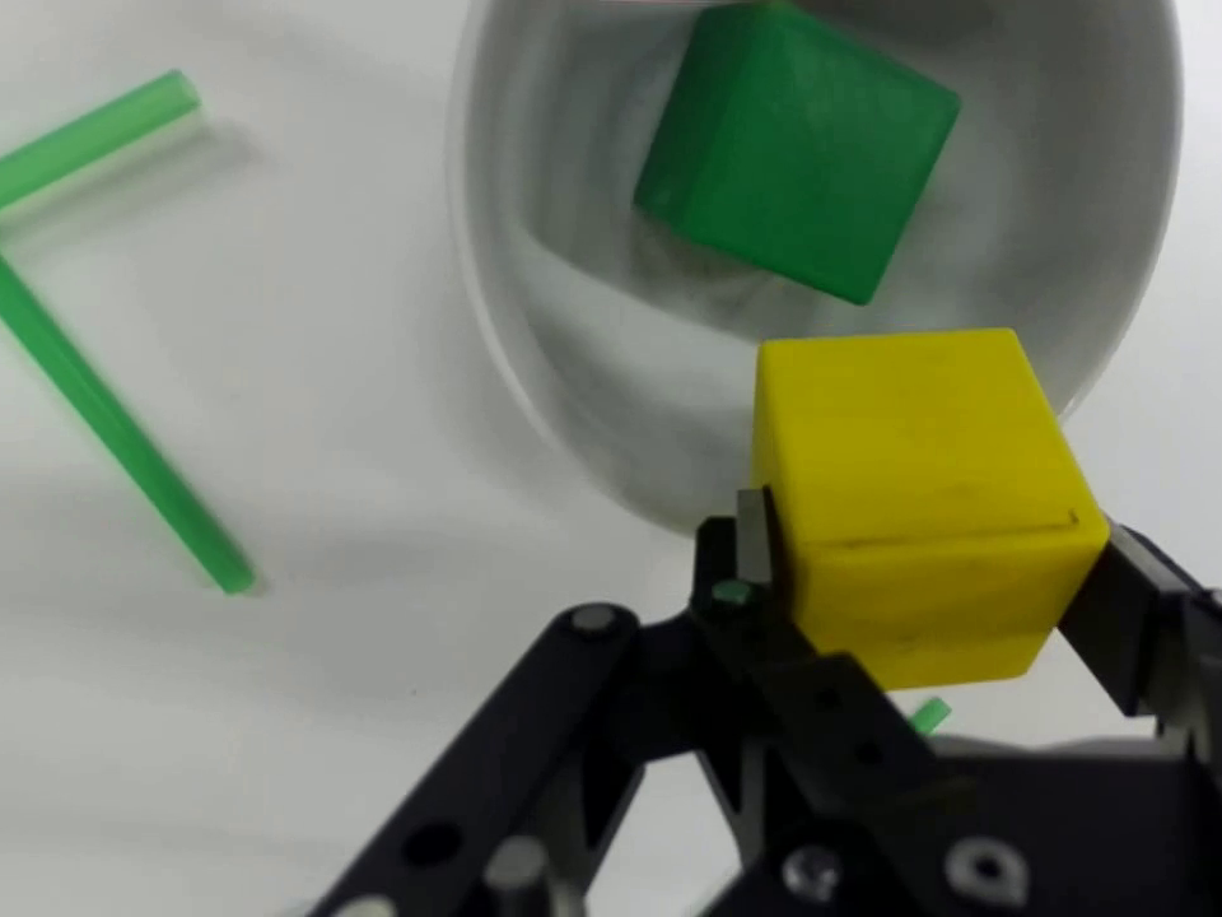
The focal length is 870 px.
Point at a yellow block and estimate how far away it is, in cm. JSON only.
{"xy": [931, 502], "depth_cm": 14.3}
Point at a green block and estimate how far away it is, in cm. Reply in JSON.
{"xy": [816, 153], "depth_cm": 18.4}
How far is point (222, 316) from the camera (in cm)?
21.2
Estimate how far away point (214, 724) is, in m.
0.249
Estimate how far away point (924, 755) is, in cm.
8.8
